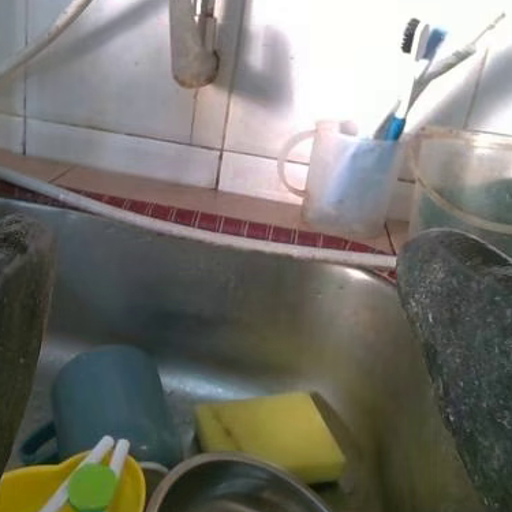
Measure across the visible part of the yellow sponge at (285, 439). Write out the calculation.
Real span ≈ 9.2 cm
Endpoints: (206, 450), (330, 434)
Span in the image = sqrt((330 - 206)^2 + (450 - 434)^2) = 125 px
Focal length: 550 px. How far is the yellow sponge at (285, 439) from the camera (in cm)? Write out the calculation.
Distance = focal length * real span / span in the image = 550 * 9.2 / 125 = 40.5 cm
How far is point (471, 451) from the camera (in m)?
0.078
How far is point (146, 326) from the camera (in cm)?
45.3
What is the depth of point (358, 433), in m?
0.391
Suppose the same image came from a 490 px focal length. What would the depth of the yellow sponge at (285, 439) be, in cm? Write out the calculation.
Distance = focal length * real span / span in the image = 490 * 9.2 / 125 = 36.1 cm
